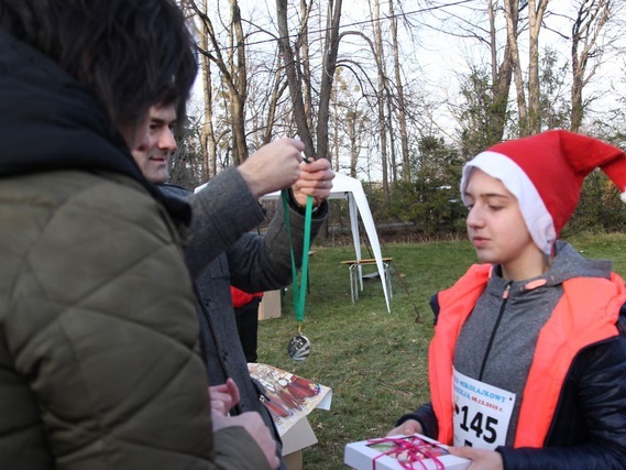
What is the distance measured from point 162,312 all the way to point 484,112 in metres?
19.9

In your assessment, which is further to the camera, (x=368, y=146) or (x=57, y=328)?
(x=368, y=146)

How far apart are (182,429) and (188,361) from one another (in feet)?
0.29

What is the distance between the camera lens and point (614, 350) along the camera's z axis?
164cm

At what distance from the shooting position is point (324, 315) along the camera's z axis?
10.2 m

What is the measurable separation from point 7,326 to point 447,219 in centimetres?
1976

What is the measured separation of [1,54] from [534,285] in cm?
153

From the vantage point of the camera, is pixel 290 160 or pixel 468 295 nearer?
pixel 290 160

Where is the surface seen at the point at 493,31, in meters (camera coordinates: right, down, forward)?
(7.19, -8.10, 25.17)

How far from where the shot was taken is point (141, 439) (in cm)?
79

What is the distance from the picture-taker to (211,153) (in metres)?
23.8

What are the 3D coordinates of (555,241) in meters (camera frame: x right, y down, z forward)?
(0.76, 0.02, 1.96)

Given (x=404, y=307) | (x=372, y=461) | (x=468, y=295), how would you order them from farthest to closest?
(x=404, y=307), (x=468, y=295), (x=372, y=461)

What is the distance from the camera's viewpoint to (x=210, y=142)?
78.5 feet

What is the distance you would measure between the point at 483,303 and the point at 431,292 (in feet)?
31.3

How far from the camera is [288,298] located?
12.0m

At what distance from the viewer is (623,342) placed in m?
1.65

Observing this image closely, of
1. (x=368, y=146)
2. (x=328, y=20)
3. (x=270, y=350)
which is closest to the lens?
(x=270, y=350)

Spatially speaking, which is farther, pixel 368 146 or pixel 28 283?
pixel 368 146

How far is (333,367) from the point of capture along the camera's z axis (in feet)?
23.6

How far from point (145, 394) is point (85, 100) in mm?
396

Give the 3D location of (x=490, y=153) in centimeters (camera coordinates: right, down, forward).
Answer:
(56, -26, 200)

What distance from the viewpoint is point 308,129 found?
57.1 feet
